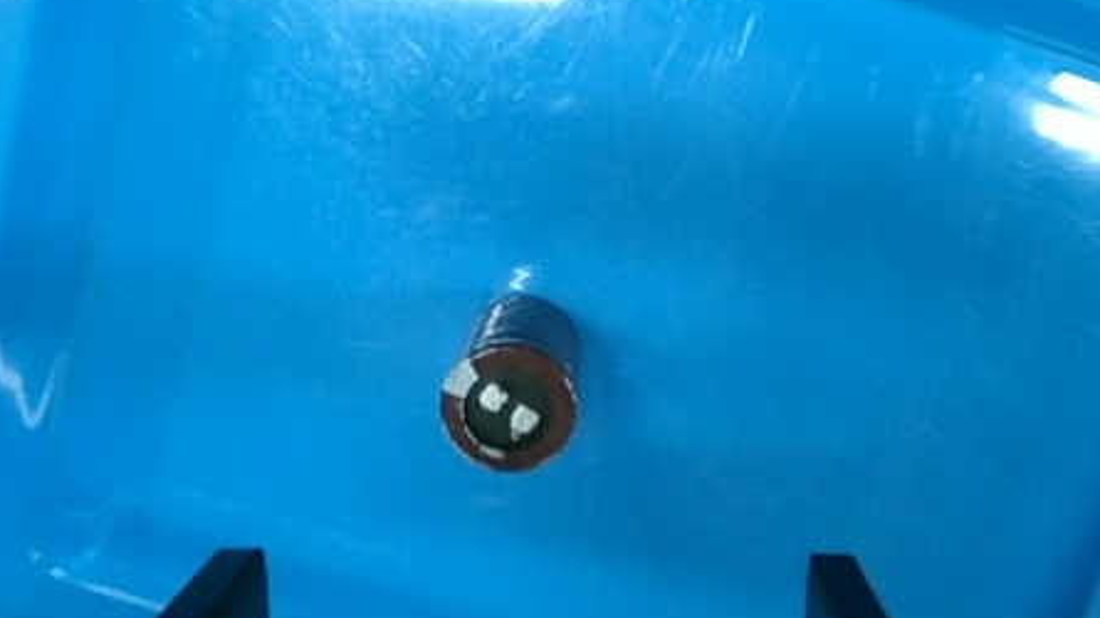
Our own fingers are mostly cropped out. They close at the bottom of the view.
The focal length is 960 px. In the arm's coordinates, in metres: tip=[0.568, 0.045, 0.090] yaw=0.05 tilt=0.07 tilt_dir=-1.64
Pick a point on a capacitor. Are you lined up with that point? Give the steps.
Capacitor: at (507, 399)
Spot straight below the gripper: (560, 429)
Gap right in the picture ~ -0.009 m
Gap up in the picture ~ 0.021 m
Picture right, in the arm's axes = (cos(yaw), sin(yaw)) = (cos(0.05), sin(0.05)) = (0.999, 0.050)
Picture up, in the arm's axes = (-sin(yaw), cos(yaw)) = (-0.050, 0.999)
Move = gap right * picture right + gap up * picture up = -0.009 * (0.999, 0.050) + 0.021 * (-0.050, 0.999) = (-0.010, 0.021) m
Goal = tip + move = (0.568, 0.045) + (-0.010, 0.021) = (0.558, 0.066) m
Length of the move = sqrt((-0.010)**2 + 0.021**2) = 0.023 m
Lined up (within 0.02 m)? 0.023 >= 0.02, so no
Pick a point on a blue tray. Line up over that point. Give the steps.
Blue tray: at (943, 203)
Spot straight below the gripper: (560, 429)
Gap right in the picture ~ 0.099 m
Gap up in the picture ~ 0.059 m
Picture right, in the arm's axes = (cos(yaw), sin(yaw)) = (cos(0.05), sin(0.05)) = (0.999, 0.050)
Picture up, in the arm's axes = (-sin(yaw), cos(yaw)) = (-0.050, 0.999)
Move = gap right * picture right + gap up * picture up = 0.099 * (0.999, 0.050) + 0.059 * (-0.050, 0.999) = (0.096, 0.064) m
Goal = tip + move = (0.568, 0.045) + (0.096, 0.064) = (0.664, 0.109) m
Length of the move = sqrt(0.096**2 + 0.064**2) = 0.115 m
Lined up before moving (within 0.02 m)? 0.115 >= 0.02, so no
